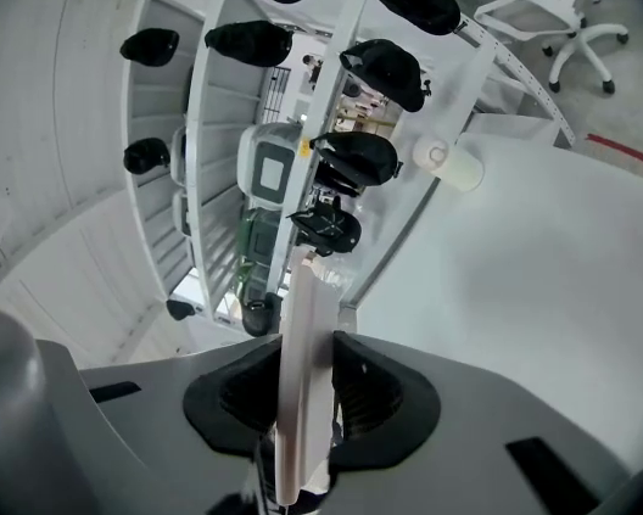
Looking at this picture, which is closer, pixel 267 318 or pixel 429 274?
pixel 429 274

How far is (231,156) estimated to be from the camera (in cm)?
85.7

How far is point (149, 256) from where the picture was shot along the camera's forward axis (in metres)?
0.931

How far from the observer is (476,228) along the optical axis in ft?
0.897

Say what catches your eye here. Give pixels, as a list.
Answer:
- calculator (306, 335)

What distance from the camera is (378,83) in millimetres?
332

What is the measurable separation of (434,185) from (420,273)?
0.327 metres

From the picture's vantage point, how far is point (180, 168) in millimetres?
696

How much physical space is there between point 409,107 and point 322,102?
0.813ft

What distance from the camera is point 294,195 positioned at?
24.26 inches

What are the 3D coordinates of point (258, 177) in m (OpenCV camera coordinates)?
(-0.247, -0.318, 0.664)

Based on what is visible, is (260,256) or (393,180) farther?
(260,256)

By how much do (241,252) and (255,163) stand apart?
1.675 feet

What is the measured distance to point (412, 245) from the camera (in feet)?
1.533

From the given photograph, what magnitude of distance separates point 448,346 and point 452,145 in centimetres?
34.7

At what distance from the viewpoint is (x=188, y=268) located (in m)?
1.469

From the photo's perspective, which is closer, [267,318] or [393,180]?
[393,180]

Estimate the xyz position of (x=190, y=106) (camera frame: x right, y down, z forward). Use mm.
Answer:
(-445, -513, 426)
